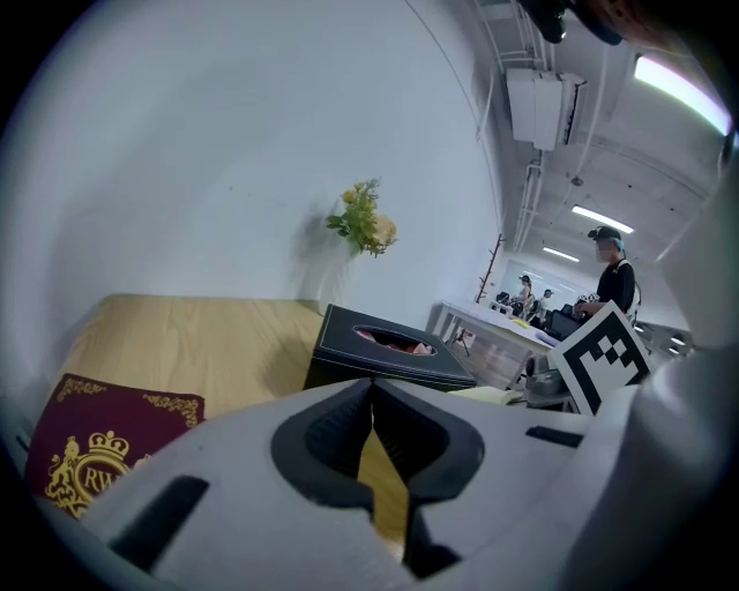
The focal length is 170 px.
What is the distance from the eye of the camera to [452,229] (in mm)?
1086

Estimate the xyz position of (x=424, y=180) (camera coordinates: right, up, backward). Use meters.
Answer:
(0.249, 0.517, -0.686)

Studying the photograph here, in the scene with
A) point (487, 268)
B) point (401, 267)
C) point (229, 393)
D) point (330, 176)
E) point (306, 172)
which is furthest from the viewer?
point (487, 268)

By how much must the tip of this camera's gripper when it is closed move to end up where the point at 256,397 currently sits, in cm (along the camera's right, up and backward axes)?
(-14.2, -7.0, -5.9)

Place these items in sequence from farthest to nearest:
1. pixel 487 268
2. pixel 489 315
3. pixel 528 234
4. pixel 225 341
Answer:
pixel 528 234, pixel 487 268, pixel 489 315, pixel 225 341

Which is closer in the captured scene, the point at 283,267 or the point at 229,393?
the point at 229,393

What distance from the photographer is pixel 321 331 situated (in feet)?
0.609

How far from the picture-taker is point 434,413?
0.062m

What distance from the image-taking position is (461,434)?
4.8 centimetres

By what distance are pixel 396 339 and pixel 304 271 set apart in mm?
323

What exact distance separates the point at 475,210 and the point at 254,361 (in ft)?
5.990

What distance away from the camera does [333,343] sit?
0.172 m

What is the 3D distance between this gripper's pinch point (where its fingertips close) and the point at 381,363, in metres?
0.066

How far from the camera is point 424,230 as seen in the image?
82.5 cm

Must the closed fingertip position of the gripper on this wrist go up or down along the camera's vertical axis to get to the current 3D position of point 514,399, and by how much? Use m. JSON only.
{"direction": "down", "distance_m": 0.025}

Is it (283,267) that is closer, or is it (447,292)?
(283,267)

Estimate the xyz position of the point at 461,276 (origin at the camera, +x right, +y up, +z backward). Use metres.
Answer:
(0.941, 0.188, -1.658)

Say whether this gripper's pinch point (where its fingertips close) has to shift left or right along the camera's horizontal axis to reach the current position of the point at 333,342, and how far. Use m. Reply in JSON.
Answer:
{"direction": "left", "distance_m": 0.045}

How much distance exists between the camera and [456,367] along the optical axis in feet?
0.694

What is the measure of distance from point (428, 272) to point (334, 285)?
2.571 ft

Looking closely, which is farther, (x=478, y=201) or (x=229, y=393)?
(x=478, y=201)

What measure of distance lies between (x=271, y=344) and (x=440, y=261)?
1.107m

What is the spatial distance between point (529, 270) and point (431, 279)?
4679 millimetres

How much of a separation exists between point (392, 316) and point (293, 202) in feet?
2.275

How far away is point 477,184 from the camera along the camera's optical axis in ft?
4.026

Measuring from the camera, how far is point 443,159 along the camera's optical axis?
2.432ft

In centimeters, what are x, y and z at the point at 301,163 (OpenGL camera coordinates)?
(-15.7, 30.9, -33.7)
